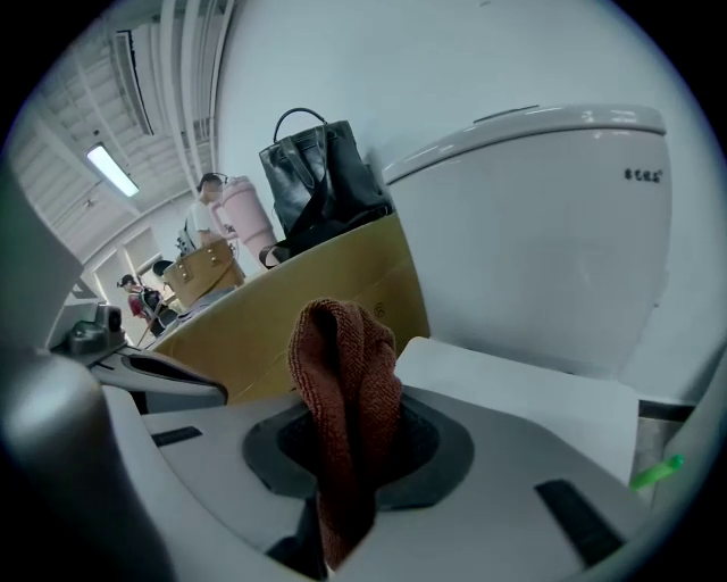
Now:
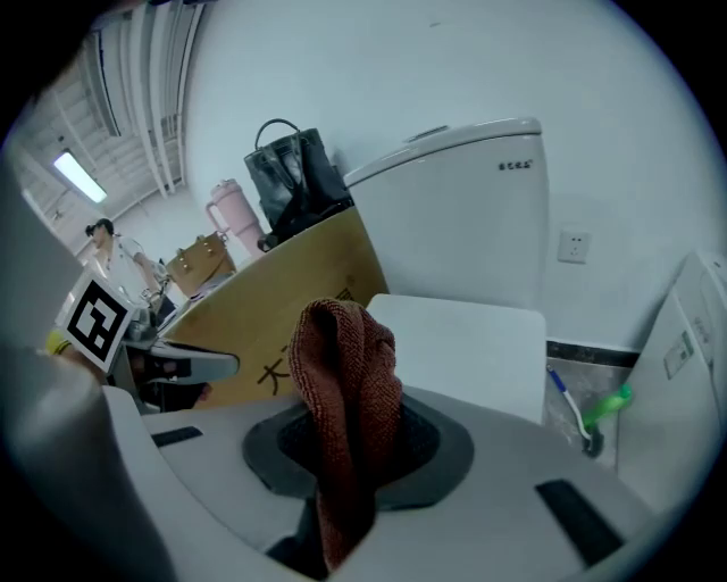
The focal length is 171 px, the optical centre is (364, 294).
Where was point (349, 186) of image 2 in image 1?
[388, 185]
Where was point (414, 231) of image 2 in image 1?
[485, 255]
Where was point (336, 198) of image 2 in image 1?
[368, 203]
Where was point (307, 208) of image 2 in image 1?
[330, 214]
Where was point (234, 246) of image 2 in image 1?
[242, 255]
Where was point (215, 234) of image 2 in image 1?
[223, 240]
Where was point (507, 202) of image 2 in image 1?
[626, 229]
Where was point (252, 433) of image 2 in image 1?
on the gripper
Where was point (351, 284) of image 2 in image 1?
[380, 315]
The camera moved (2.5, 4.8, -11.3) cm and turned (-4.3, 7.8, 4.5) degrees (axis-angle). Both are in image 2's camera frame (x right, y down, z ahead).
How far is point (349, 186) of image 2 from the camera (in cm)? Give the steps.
Match in image 1: (388, 185)
Lens distortion: too large to triangulate
Depth by eye ≈ 32.9 cm
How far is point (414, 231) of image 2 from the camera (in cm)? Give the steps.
Match in image 1: (485, 255)
Lens distortion: too large to triangulate
Depth by eye ≈ 31.1 cm
